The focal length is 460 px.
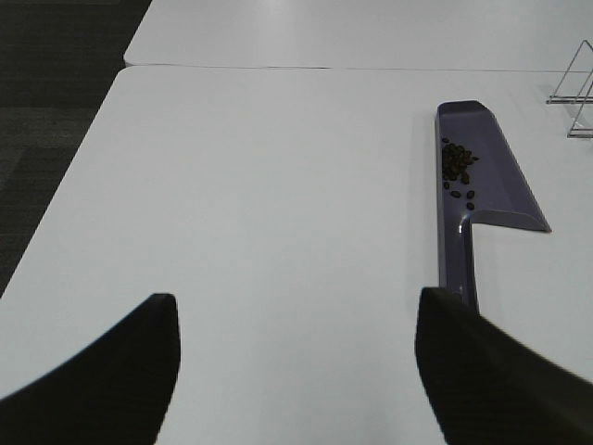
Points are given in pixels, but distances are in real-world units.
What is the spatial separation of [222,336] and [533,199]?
0.354 meters

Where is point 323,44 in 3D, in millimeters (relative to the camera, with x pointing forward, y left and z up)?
(703, -44, 242)

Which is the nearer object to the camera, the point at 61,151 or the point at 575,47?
the point at 575,47

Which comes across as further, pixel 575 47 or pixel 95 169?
pixel 575 47

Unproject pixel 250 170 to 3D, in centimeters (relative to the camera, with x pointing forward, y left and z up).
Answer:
(52.2, 5.1, 3.7)

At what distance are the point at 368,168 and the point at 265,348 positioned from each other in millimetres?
242

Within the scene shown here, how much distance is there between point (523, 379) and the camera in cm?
7.6

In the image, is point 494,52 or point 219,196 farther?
point 494,52

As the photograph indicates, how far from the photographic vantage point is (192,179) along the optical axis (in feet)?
1.675

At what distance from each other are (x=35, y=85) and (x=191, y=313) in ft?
6.436

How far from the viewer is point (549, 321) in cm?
40.5

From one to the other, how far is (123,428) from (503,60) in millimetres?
728

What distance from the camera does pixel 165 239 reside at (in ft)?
1.494

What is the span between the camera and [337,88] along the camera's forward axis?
2.060 ft

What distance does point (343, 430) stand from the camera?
1.129ft

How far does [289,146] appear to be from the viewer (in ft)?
1.804

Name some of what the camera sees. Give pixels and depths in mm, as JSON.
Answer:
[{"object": "beans", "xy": [456, 164], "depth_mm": 521}]

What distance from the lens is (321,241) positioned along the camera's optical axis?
0.456m
